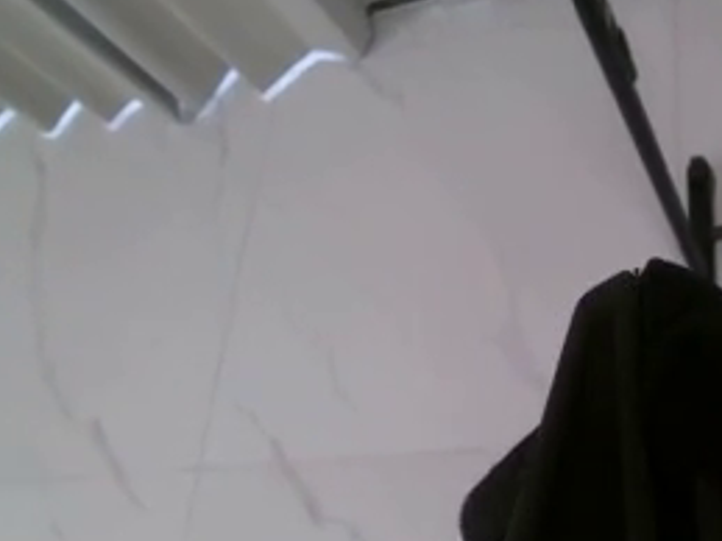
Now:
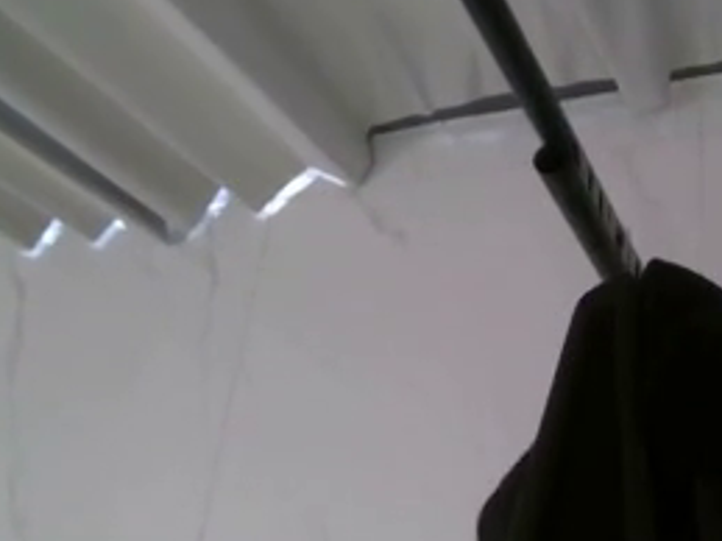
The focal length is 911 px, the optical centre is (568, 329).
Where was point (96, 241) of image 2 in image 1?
[111, 122]
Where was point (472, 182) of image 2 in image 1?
[465, 47]
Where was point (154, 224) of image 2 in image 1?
[169, 104]
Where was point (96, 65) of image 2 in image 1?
out of view
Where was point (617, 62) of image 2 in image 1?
out of view
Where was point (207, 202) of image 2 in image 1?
[217, 84]
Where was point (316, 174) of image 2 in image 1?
[319, 55]
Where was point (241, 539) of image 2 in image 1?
[256, 367]
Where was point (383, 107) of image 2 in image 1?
out of view
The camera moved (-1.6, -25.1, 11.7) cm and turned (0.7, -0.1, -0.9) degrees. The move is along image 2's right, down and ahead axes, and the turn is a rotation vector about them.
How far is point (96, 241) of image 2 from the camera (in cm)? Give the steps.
In image 1: (111, 122)
Lens distortion: small
Corrected for the turn = (111, 122) rotated by (-0.7, 0.1, 0.9) degrees = (117, 127)
Parallax in y = 127 - 241 = -114 px
Pixels from centre = 127 - 329 = -202 px
Depth = (focal length × move down - pixels from centre × move ahead) / parallax = (911 × (-25.1) - (-202) × 11.7) / (-114) = (-22866.1 - (-2363.4)) / (-114) = -20502.7 / (-114) = 179.8 cm
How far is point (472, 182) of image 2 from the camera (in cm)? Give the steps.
In image 1: (465, 47)
Lens distortion: small
Corrected for the turn = (465, 47) rotated by (-0.7, 0.1, 0.9) degrees = (471, 58)
Parallax in y = 58 - 182 = -124 px
Pixels from centre = 58 - 329 = -271 px
Depth = (focal length × move down - pixels from centre × move ahead) / parallax = (911 × (-25.1) - (-271) × 11.7) / (-124) = (-22866.1 - (-3170.7)) / (-124) = -19695.4 / (-124) = 158.8 cm
